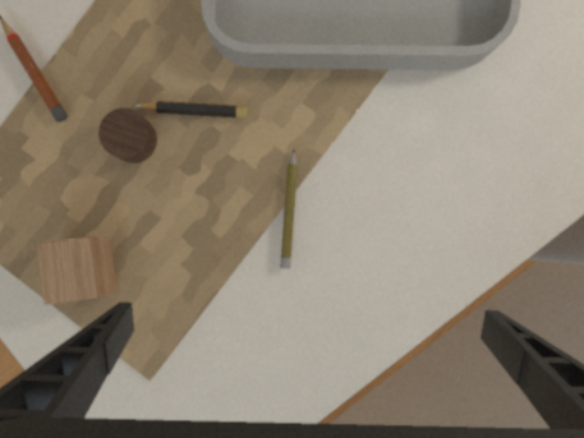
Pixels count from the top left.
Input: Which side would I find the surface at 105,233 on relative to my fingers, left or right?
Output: left
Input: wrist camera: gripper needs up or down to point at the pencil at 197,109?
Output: up
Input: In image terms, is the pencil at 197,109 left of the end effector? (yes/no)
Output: yes
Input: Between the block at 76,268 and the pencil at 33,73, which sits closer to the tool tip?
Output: the block
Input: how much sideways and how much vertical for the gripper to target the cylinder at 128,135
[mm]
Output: left: 126 millimetres, up: 21 millimetres
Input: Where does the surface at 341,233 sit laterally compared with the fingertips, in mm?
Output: right: 46 millimetres
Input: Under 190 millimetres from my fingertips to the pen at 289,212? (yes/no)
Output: no
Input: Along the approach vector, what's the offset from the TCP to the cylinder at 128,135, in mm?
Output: ~259 millimetres
